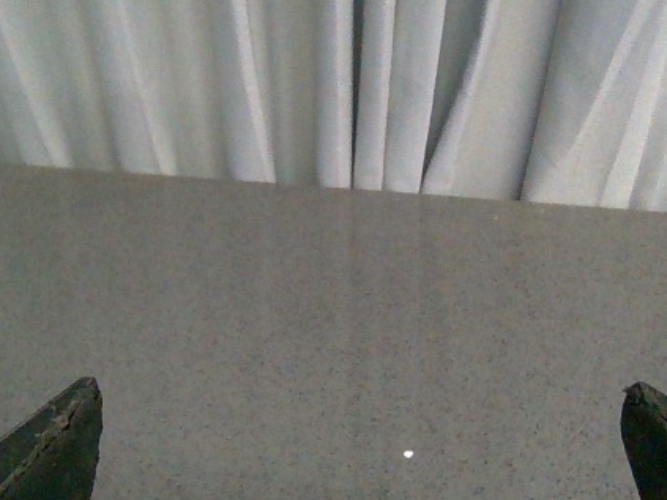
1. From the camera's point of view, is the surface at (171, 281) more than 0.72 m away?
Nope.
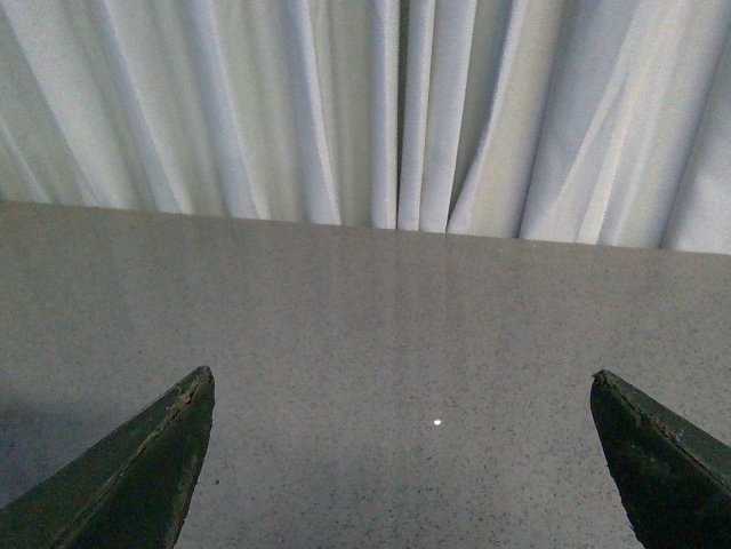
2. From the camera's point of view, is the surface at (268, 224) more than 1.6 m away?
Nope.
